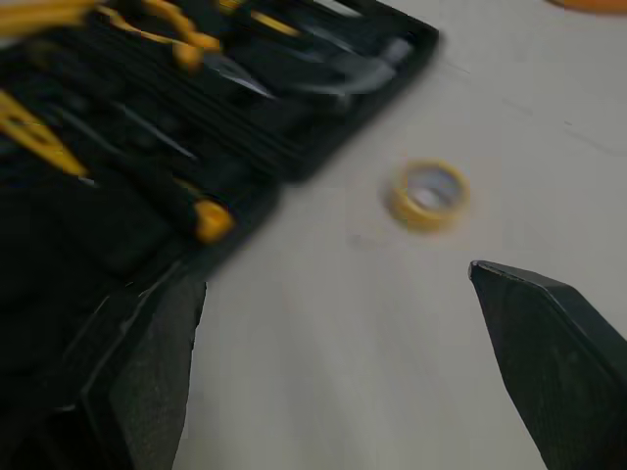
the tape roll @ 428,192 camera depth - 24.7 centimeters.
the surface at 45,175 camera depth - 22.4 centimeters.
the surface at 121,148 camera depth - 23.6 centimeters.
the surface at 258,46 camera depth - 28.7 centimeters.
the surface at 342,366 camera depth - 18.8 centimeters.
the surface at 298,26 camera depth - 30.2 centimeters.
